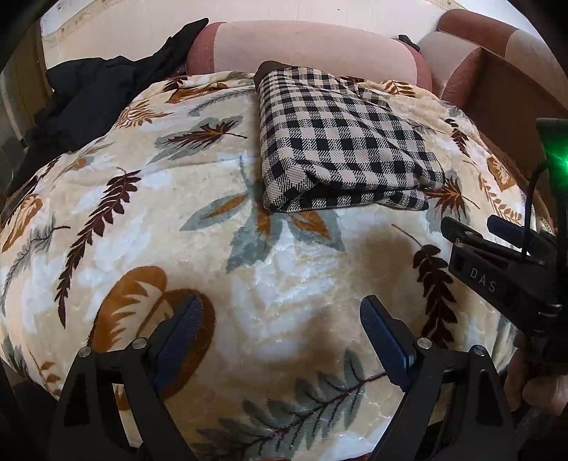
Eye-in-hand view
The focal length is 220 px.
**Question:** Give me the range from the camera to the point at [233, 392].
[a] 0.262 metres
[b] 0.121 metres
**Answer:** b

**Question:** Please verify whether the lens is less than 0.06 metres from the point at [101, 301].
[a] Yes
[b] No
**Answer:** b

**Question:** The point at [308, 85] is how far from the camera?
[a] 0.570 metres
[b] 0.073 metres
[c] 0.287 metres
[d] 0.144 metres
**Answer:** c

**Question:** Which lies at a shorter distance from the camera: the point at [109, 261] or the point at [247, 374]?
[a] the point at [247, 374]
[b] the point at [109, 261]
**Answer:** a

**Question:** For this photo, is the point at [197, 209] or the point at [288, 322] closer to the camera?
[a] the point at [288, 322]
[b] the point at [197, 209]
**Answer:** a

